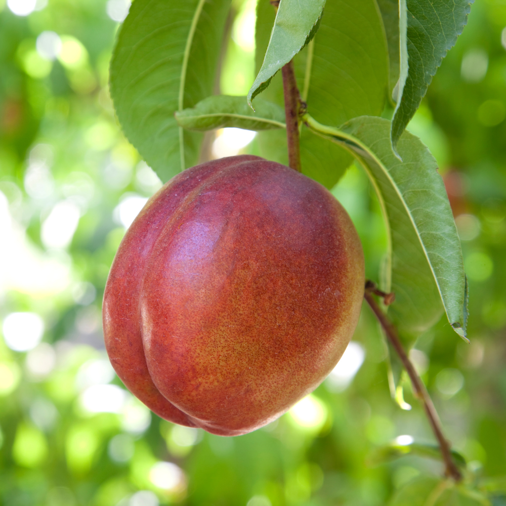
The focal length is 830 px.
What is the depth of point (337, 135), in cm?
21.1
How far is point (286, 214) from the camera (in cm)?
19.3
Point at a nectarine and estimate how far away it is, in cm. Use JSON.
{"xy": [233, 295], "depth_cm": 18.4}
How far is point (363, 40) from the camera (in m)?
0.248
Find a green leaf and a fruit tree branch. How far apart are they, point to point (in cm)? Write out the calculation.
Green leaf: at (411, 224), depth ≈ 21.6 cm
Fruit tree branch: at (415, 381), depth ≈ 25.4 cm
Difference in the image plane ≈ 4.8 cm
Depth difference = 25.4 - 21.6 = 3.8 cm
Straight-line distance = √(difference in the image plane² + depth difference²) = √(4.8² + 3.8²) = 6.1 cm
